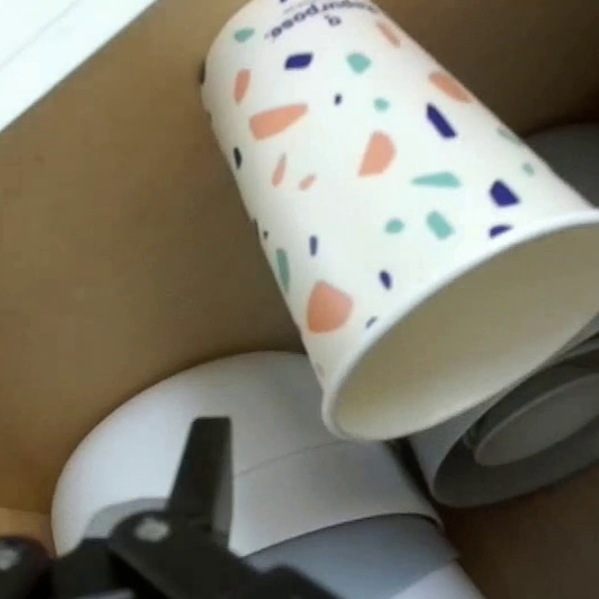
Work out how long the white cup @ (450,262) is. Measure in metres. 0.123 metres
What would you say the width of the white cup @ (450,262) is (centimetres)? 6.9 centimetres
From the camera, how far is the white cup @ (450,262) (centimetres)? 17.0 centimetres
